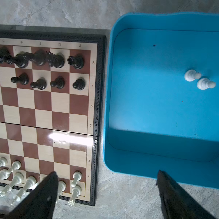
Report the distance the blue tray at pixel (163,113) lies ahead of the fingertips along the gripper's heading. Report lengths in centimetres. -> 11.0 cm
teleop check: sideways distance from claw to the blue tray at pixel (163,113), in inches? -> right by 3.7 in
